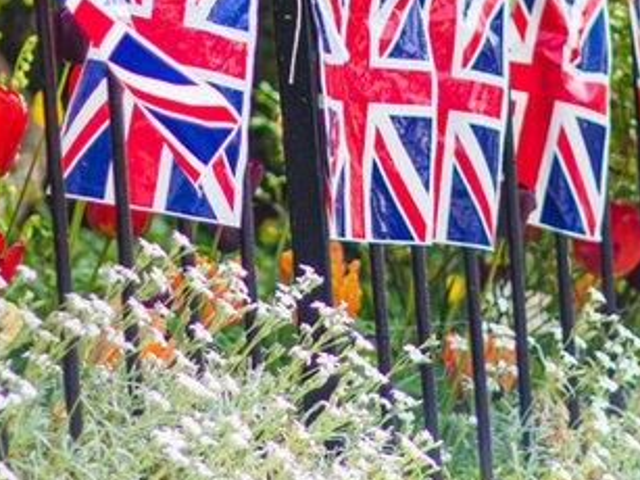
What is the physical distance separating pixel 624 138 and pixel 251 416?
5.17 ft

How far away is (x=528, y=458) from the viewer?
3.77 m

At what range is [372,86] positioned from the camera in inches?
133

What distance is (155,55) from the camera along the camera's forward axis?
2960mm

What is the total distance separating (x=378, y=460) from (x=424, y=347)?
1.16 ft

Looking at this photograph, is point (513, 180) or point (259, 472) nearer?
point (259, 472)

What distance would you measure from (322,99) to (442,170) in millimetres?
264

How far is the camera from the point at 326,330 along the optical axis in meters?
3.47

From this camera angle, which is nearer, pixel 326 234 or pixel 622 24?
pixel 326 234

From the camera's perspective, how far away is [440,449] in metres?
3.41

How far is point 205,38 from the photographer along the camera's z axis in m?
3.04

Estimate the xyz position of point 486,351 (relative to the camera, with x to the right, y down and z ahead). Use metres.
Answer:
(0.31, 0.21, 4.05)

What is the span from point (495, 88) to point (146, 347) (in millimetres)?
866

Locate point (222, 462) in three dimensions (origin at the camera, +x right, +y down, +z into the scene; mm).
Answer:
(-127, 287, 2846)

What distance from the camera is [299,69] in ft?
11.1

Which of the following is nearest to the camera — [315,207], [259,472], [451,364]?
[259,472]

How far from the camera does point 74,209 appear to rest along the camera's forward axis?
4.87 meters

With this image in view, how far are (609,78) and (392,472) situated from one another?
1.18 m

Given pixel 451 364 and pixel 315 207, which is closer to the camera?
pixel 315 207

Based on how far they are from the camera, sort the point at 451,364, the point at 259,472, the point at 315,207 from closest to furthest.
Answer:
the point at 259,472 < the point at 315,207 < the point at 451,364

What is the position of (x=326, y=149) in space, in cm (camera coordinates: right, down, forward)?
(1, -14, 336)

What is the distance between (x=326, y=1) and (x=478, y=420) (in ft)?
2.47

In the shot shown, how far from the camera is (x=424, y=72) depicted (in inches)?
135
